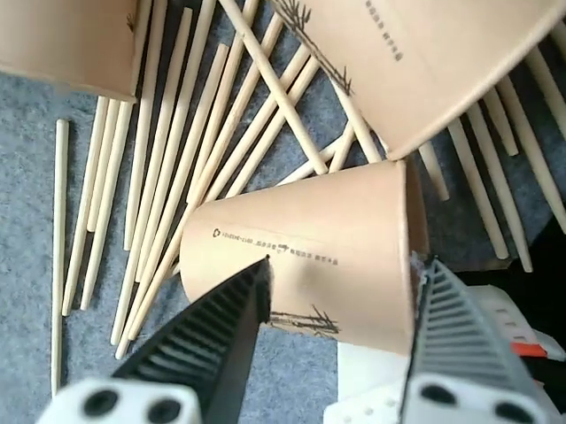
Input: Give me the depth of the point at (506, 196).
Output: Somewhere near 179 mm.
Input: Where along the depth axis is the fallen cup at (300, 257), counting from the camera?
Output: Approximately 136 mm.
Input: How far off is the point at (58, 273) from the fallen cup at (300, 257)?
Output: Approximately 165 mm.
Input: Of the point at (22, 31) and the point at (58, 273), which has the smaller depth?
Output: The point at (22, 31), by the look of it.
Input: Range to the point at (275, 29)?
Output: It's roughly 174 mm from the lens.
